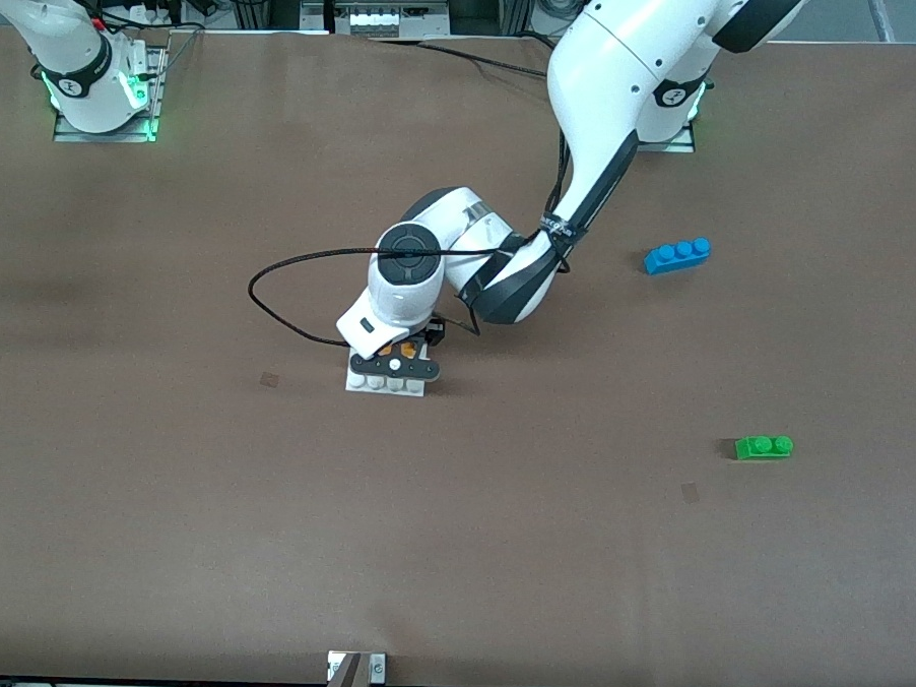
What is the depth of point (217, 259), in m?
1.188
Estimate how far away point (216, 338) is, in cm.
113.8
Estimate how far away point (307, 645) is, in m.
0.980
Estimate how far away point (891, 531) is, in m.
1.028
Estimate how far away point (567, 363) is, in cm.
111.9
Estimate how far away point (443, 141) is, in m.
1.258
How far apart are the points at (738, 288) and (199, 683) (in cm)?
109.9
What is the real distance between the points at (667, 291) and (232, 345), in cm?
76.4
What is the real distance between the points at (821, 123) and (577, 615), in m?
1.049
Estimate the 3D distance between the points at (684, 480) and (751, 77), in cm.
83.9
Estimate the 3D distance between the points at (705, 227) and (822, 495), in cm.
49.2
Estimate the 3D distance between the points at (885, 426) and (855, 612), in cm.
30.8
